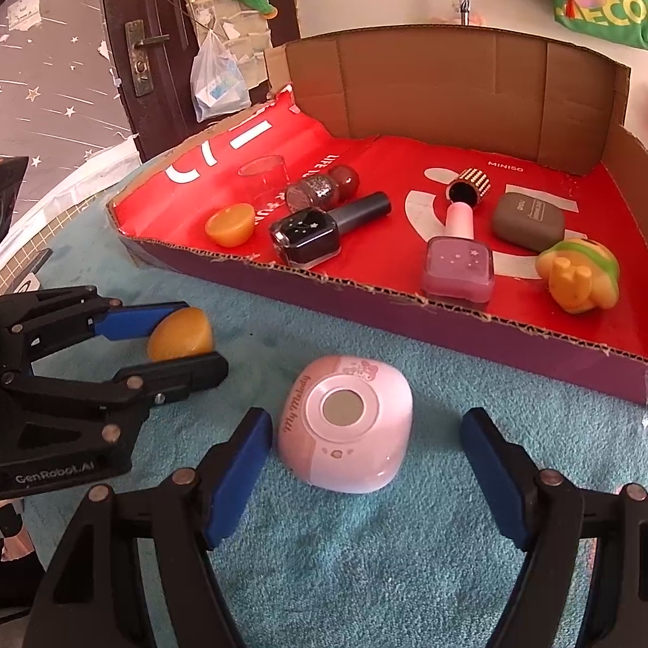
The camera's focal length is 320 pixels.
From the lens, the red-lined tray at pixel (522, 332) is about 9.6cm away.
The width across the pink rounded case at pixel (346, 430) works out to 4.4cm.
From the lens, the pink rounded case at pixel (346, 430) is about 9.9cm away.
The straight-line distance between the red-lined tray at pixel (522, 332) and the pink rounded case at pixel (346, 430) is 6.5cm.
